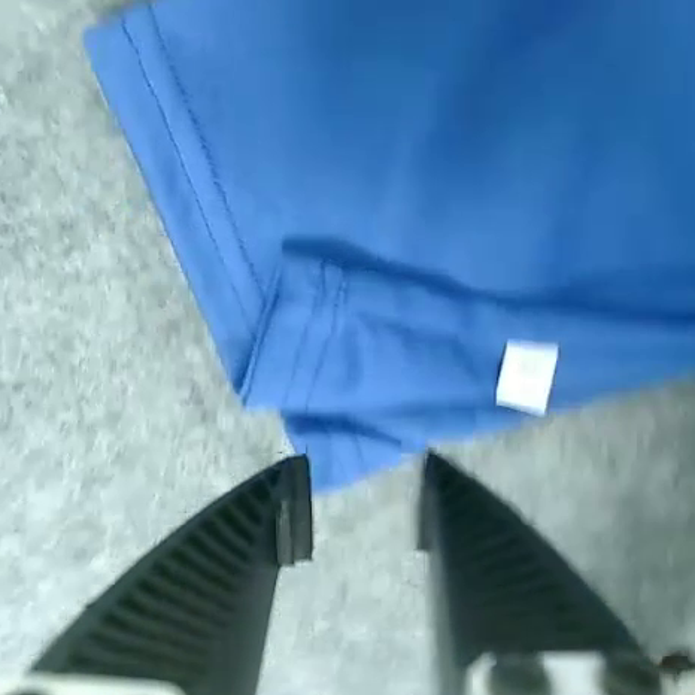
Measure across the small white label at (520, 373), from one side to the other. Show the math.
True size ≈ 1.6 cm
Edges: (499, 370), (552, 380)
Size in the image = √((552 - 499)² + (380 - 370)²) = 54 px
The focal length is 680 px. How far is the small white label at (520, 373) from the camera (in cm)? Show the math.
Distance from the camera = focal length × true size / size in the image = 680 × 1.6 / 54 = 20.1 cm
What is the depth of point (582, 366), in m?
0.20
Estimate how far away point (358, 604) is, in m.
0.24
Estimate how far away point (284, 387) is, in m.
0.19
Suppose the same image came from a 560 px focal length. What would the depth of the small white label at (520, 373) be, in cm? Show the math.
Distance from the camera = focal length × true size / size in the image = 560 × 1.6 / 54 = 16.6 cm
